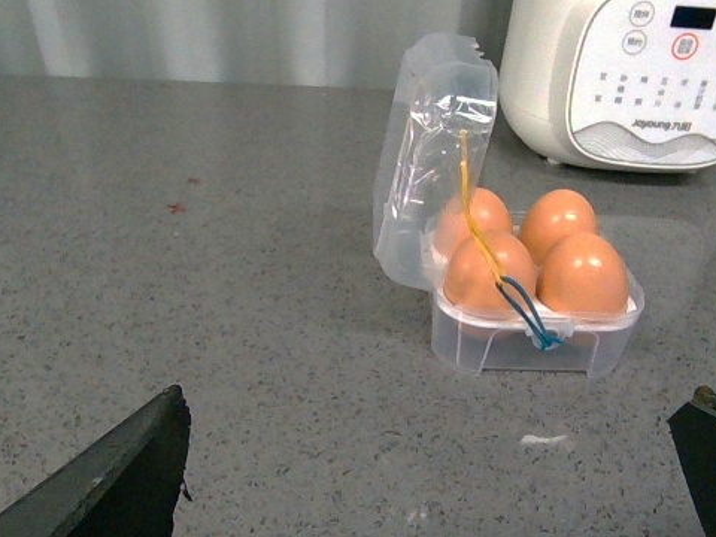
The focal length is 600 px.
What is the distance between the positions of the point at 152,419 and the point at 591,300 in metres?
0.22

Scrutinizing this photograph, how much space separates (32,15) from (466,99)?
649 millimetres

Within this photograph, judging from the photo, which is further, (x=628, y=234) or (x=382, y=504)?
(x=628, y=234)

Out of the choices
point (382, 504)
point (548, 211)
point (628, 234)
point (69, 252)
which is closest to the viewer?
point (382, 504)

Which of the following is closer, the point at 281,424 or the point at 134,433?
the point at 134,433

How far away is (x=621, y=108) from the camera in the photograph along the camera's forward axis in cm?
44.6

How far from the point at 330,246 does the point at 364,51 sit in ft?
1.29

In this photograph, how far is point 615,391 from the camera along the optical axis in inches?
10.67

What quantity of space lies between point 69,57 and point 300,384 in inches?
24.04

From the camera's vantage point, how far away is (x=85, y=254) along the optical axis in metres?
0.36

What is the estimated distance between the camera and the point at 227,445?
0.24m

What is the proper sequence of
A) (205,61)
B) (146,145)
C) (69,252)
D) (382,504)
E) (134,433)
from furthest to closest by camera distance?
(205,61)
(146,145)
(69,252)
(382,504)
(134,433)

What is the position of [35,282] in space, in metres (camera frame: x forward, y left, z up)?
(0.338, 0.181, -0.008)

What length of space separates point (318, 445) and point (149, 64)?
23.84 inches

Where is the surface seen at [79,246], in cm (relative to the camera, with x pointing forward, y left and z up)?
(37.3, 17.2, 1.3)

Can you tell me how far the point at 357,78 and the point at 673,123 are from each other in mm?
374

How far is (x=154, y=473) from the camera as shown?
0.09 metres

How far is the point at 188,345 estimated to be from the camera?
29.3 centimetres

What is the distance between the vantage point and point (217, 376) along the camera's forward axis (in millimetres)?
273

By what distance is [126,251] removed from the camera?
36.9 cm

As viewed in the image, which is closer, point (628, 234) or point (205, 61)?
point (628, 234)

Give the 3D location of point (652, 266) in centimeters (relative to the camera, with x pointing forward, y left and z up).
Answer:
(37.9, -19.1, 0.1)

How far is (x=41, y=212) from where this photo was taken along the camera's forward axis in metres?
0.41
